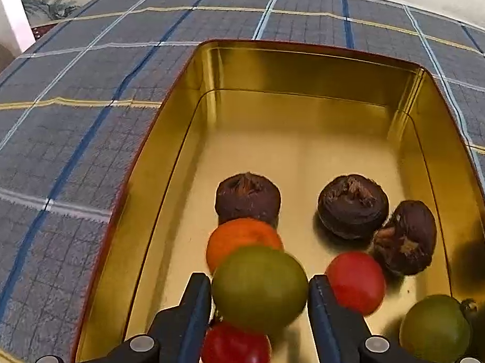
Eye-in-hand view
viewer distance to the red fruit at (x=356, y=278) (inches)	5
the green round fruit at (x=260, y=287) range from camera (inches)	4
